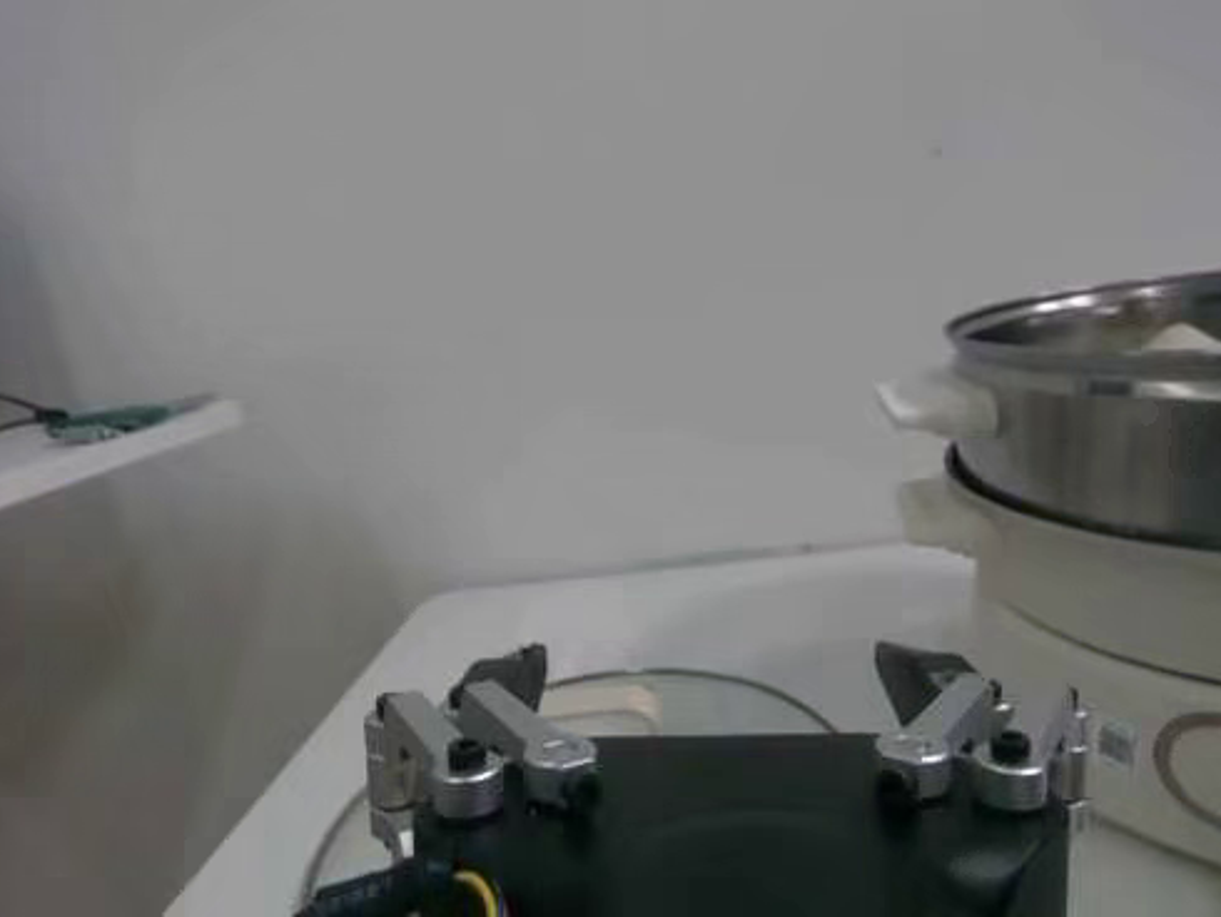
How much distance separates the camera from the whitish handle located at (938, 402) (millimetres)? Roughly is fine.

381 mm

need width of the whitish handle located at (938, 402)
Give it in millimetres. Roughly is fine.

47 mm

